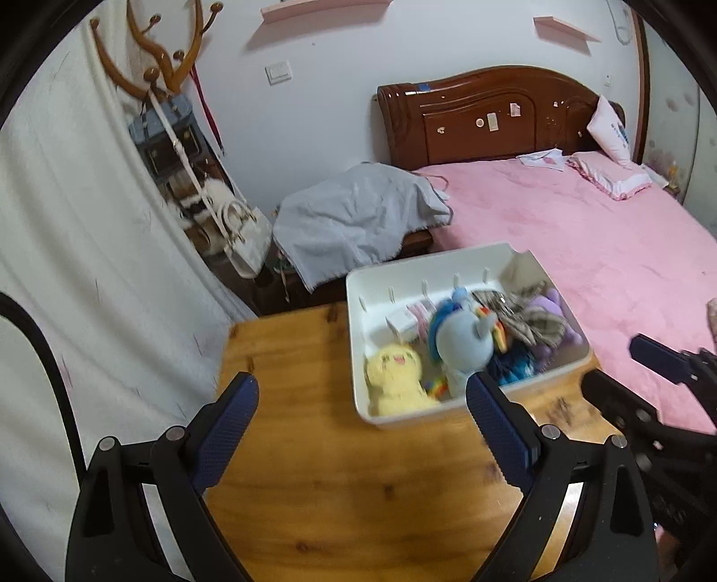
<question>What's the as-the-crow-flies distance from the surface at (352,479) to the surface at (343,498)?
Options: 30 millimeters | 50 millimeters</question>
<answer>30 millimeters</answer>
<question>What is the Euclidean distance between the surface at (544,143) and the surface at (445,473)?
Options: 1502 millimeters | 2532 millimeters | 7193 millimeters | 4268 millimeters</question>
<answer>1502 millimeters</answer>
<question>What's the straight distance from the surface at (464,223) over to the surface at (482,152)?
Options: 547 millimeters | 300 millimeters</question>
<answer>547 millimeters</answer>
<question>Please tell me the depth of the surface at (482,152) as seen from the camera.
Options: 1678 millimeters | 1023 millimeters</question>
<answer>1023 millimeters</answer>
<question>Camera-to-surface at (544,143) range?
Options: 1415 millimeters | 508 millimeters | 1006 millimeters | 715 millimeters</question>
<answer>1006 millimeters</answer>
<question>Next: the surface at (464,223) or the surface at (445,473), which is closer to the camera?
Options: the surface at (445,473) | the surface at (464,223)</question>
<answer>the surface at (445,473)</answer>
